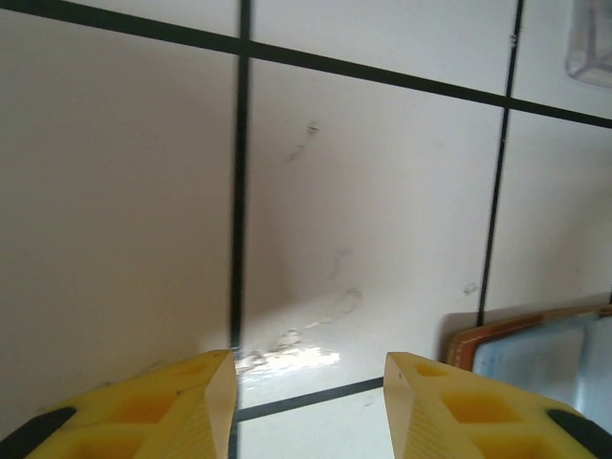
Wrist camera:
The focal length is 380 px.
### Pixel (266, 28) is how far from the camera (cm)? Leave out the unit.
9.5

### What is the distance between the camera and pixel (366, 427) (cm)? Leave out the unit.
13.2

### Which is further into the scene, pixel (578, 275) or pixel (308, 42)?
pixel (578, 275)

### Kindly provide the distance between pixel (308, 42) and pixel (578, 275). Use cm. Leave out the unit.
16.5

